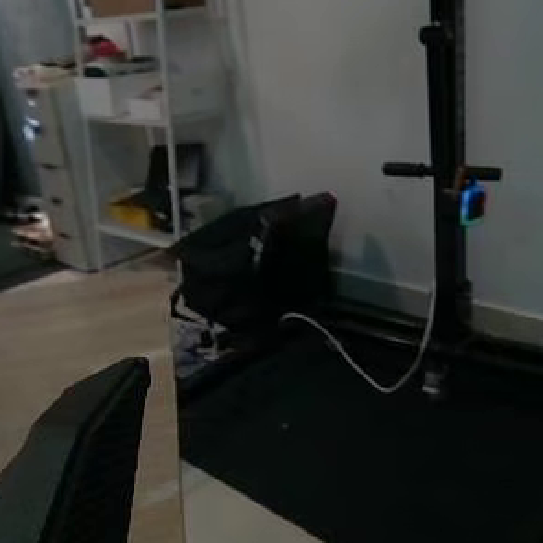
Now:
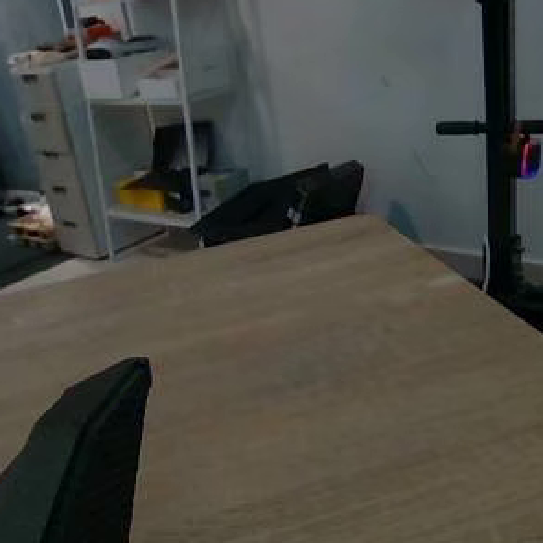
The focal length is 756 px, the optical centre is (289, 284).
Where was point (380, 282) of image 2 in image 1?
[105, 348]
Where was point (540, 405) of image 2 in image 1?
hidden
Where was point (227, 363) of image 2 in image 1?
out of view
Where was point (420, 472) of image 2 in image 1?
out of view
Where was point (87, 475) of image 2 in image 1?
on the gripper
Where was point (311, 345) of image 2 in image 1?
out of view
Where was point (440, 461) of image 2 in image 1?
out of view
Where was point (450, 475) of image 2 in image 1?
out of view
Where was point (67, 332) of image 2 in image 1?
out of view
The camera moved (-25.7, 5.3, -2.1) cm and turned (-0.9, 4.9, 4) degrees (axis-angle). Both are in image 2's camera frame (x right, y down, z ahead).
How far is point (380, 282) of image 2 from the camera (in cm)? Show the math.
In image 1: (105, 348)
Lens distortion: small
Without the rotation = (105, 348) rotated by (0.9, -4.9, -4) degrees = (40, 353)
Parallax in x = 40 − 380 = -340 px
Pixels from centre = 40 − 289 = -249 px
Depth = (focal length × move right − pixels from centre × move ahead) / parallax = (756 × (-25.7) − (-249) × (-2.1)) / (-340) = (-19429.2 − 522.9) / (-340) = -19952.1 / (-340) = 58.7 cm
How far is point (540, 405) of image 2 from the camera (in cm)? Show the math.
In image 1: hidden, so can't triangulate
Depth by eye ≈ 40.8 cm
